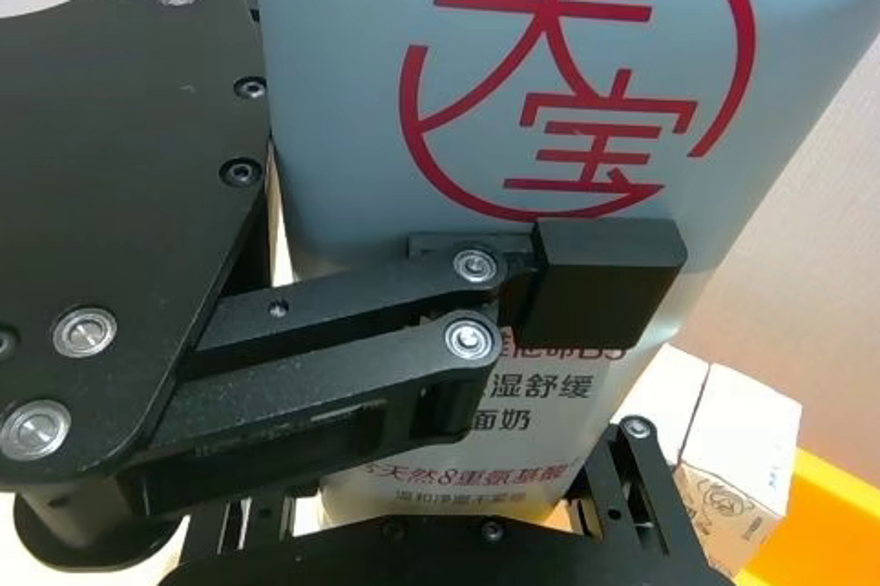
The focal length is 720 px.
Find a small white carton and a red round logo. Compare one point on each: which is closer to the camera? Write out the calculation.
Small white carton: at (734, 470), depth ~ 25.0 cm
Red round logo: at (601, 126), depth ~ 7.6 cm
Comparison: 7.6 < 25.0
Answer: red round logo
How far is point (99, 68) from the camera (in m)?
0.10
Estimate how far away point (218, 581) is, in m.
0.11
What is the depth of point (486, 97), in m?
0.07
